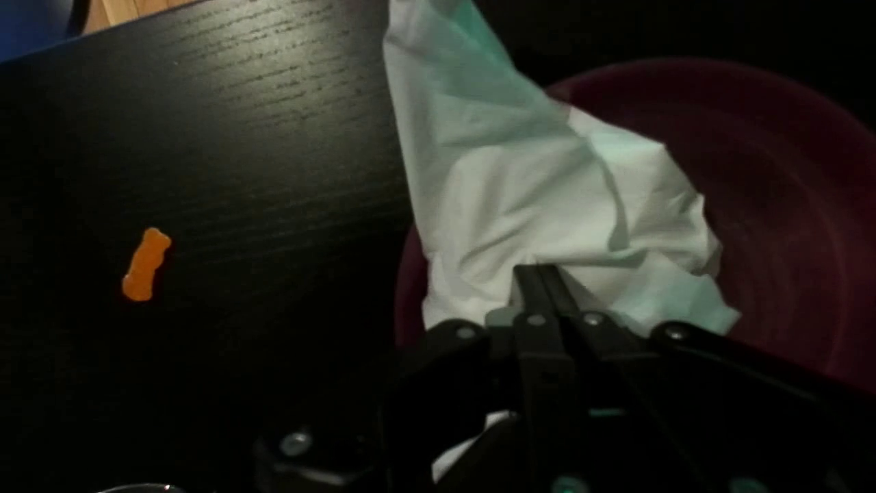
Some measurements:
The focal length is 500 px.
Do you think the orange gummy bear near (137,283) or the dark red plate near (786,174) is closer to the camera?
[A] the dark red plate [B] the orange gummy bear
A

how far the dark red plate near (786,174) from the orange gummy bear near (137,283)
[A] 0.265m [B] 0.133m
A

